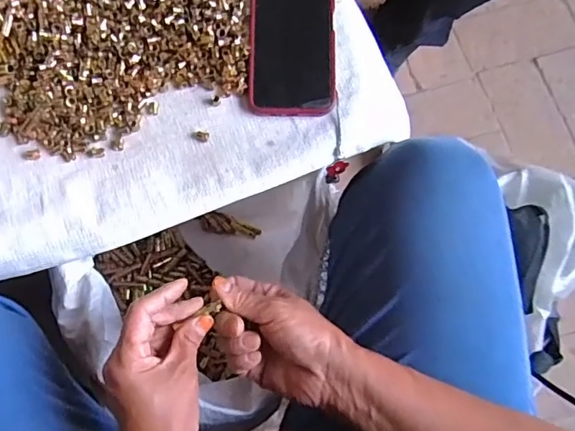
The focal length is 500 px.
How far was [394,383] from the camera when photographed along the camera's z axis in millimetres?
383

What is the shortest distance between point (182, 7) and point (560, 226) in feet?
2.046

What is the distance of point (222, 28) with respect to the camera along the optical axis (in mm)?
452

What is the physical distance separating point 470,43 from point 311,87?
2.058 feet

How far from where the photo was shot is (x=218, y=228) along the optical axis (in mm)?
713

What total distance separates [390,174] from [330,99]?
0.088 m

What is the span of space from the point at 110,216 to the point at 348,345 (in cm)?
22.7

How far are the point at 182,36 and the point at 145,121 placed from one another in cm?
8.7

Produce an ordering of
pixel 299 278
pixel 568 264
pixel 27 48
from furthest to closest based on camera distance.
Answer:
pixel 568 264, pixel 299 278, pixel 27 48

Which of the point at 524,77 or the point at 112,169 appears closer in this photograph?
the point at 112,169

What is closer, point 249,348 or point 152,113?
point 249,348

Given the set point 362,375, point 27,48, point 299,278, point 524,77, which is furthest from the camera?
point 524,77

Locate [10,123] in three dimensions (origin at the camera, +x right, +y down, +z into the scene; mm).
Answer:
(-259, -85, 430)

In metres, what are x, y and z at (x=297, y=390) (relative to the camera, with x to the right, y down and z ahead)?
(0.005, 0.132, 0.399)

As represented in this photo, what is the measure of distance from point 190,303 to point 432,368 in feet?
0.638

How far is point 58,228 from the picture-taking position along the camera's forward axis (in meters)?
0.423

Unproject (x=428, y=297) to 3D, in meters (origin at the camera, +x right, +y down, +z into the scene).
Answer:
(0.108, 0.063, 0.419)

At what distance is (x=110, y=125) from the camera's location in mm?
442

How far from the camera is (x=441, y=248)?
42.0 centimetres

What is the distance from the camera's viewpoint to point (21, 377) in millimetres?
390

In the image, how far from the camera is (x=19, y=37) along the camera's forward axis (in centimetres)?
42.1

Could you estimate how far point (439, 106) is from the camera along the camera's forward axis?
0.930 m

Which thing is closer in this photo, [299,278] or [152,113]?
[152,113]
